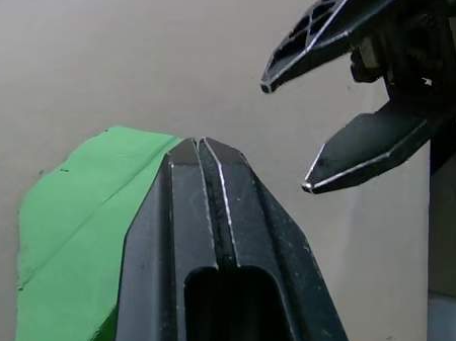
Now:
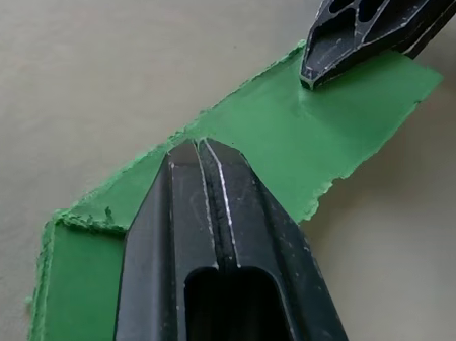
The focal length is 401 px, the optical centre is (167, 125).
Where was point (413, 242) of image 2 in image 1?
out of view
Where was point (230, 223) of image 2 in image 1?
on the gripper
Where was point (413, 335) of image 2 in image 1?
out of view
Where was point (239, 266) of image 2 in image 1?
on the gripper
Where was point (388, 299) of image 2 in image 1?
out of view
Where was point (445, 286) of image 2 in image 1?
out of view
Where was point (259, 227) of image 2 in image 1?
on the gripper
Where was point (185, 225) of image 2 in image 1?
on the gripper
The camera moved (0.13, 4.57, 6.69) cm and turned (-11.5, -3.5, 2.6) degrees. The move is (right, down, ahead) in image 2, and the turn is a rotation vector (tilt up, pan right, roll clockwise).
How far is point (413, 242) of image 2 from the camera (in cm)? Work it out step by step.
Match in image 1: out of view, so can't triangulate
Depth ≈ 12.1 cm
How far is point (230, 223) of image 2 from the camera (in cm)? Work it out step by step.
Match in image 1: it moves with the camera, so can't triangulate
Depth ≈ 6.5 cm
